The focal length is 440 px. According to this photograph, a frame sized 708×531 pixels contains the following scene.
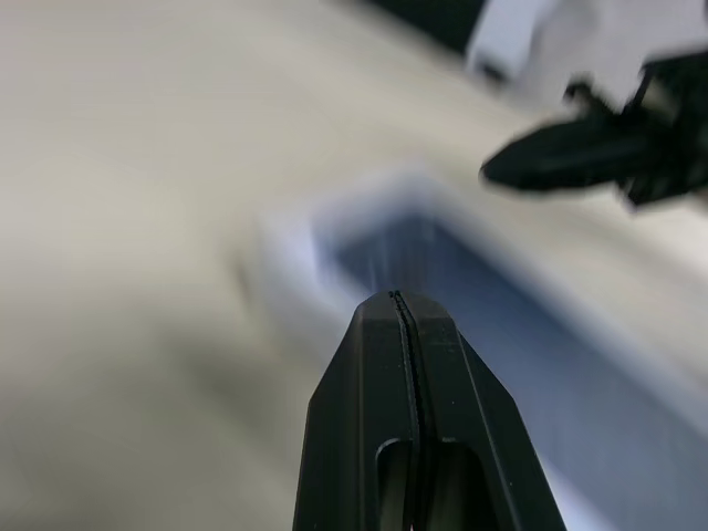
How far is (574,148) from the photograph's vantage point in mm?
181

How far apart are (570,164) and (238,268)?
141mm

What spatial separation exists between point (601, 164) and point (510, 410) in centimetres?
15.6

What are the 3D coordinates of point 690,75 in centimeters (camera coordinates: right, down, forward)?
(13.4, -7.7, 17.2)

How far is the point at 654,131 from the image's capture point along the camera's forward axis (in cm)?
18.1

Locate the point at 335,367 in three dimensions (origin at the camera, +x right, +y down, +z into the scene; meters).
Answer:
(-0.003, 0.016, 0.071)

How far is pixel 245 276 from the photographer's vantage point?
0.168 meters

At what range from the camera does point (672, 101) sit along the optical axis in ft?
0.578

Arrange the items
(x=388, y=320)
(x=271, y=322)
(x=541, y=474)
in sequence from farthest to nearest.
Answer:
(x=271, y=322) > (x=388, y=320) > (x=541, y=474)

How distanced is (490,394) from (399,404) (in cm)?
1.4

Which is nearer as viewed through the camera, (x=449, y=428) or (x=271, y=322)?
(x=449, y=428)

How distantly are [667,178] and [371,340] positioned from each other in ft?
0.611

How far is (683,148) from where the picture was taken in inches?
7.08

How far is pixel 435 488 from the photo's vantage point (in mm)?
60

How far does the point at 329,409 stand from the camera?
64 millimetres

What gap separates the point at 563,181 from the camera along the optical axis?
183mm

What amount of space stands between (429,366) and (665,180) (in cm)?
18.5

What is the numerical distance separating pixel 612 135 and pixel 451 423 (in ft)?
0.577

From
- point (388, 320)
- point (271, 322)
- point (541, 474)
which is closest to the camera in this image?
point (541, 474)

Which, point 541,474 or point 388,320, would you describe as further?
point 388,320

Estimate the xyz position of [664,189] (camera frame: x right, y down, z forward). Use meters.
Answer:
(0.139, -0.035, 0.194)

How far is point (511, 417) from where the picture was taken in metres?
0.062
